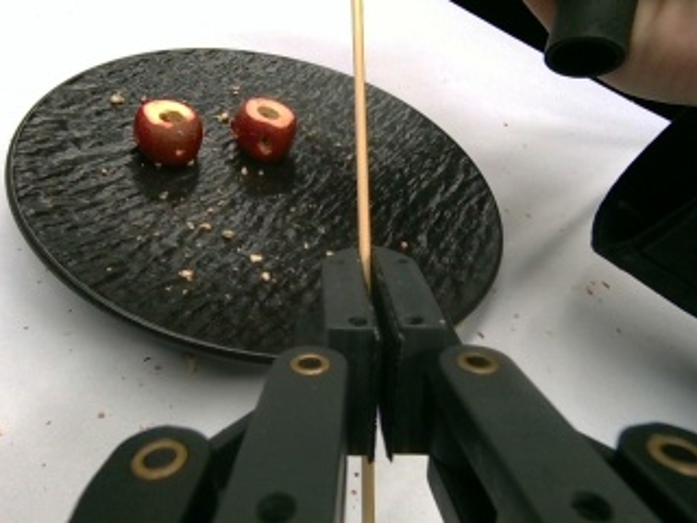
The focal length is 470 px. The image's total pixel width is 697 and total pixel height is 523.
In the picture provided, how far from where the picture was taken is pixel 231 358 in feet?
0.449

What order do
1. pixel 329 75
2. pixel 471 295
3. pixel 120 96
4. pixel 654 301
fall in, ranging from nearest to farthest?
1. pixel 471 295
2. pixel 120 96
3. pixel 654 301
4. pixel 329 75

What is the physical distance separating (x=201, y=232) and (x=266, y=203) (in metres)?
0.036

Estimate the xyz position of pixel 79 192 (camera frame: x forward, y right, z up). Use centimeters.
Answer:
(17.0, -10.1, 2.6)

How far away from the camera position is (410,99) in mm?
339

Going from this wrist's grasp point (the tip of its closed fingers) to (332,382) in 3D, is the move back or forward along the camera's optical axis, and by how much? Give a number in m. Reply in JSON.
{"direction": "back", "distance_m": 0.046}

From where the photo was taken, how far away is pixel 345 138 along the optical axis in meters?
0.258

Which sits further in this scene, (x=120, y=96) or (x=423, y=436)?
(x=120, y=96)

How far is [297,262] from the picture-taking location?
185 mm

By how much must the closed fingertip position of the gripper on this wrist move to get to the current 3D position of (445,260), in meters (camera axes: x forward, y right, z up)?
(0.086, 0.038, 0.008)

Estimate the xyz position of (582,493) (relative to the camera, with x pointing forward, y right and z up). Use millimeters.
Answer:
(49, 24, -24)

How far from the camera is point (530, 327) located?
21.0 cm

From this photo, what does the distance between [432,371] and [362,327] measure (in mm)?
13

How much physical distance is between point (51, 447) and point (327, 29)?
0.366 meters

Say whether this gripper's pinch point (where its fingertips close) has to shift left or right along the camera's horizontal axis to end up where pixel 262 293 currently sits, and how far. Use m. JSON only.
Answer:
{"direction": "left", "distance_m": 0.032}

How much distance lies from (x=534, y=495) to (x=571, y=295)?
0.674ft

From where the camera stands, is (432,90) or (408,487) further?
(432,90)

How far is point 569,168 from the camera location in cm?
32.8

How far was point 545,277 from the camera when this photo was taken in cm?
23.8

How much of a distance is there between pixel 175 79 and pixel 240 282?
0.137 metres

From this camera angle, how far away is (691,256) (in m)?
0.178

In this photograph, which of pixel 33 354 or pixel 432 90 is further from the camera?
pixel 432 90

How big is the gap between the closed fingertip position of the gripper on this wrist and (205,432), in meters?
0.068

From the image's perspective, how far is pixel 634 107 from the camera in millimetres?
442

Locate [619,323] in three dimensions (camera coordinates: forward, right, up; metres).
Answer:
(0.229, 0.127, -0.029)

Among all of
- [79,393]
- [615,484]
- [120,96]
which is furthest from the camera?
[120,96]

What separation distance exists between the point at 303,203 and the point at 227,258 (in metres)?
0.052
